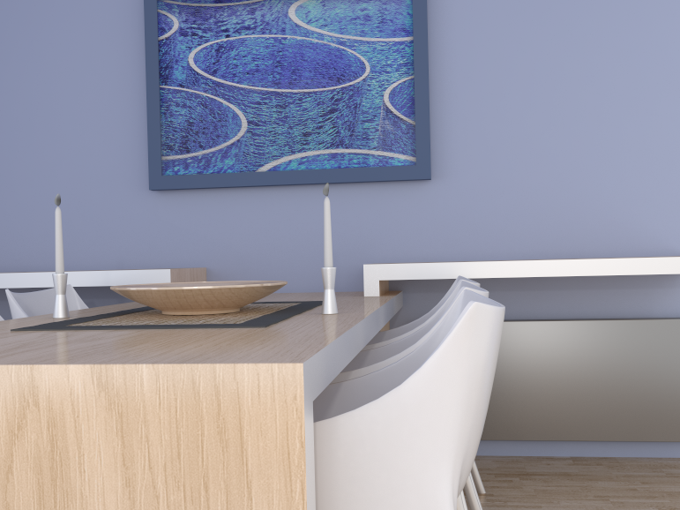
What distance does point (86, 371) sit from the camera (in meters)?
1.14

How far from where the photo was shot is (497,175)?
335 centimetres

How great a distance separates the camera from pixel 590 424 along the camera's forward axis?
3.22 m

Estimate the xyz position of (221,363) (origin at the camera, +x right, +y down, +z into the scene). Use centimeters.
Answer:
(-17, 15, 111)

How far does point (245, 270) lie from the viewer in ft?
11.5

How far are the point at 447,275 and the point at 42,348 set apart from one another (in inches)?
71.2

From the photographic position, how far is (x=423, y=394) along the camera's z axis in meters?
1.23

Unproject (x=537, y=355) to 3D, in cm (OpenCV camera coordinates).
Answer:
(82, 42, 325)

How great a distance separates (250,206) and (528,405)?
4.86 ft

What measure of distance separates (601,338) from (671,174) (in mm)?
742

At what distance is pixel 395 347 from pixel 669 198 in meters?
1.64

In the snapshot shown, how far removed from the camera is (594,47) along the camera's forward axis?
3.30 metres

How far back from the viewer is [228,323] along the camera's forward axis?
1.81 metres

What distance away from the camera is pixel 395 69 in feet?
11.0

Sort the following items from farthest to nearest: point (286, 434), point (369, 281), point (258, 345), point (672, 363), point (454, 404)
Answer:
1. point (672, 363)
2. point (369, 281)
3. point (258, 345)
4. point (454, 404)
5. point (286, 434)

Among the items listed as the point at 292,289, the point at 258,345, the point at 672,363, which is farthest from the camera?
the point at 292,289

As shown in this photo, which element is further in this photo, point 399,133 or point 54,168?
point 54,168

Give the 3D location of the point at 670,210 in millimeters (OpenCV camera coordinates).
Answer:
(1374, -185, 3258)

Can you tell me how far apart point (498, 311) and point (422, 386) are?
20 cm

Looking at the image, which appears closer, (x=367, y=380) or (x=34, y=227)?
(x=367, y=380)

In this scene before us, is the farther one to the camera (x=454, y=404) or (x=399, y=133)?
(x=399, y=133)

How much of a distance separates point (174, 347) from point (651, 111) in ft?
8.54

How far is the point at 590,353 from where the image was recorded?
3.22m
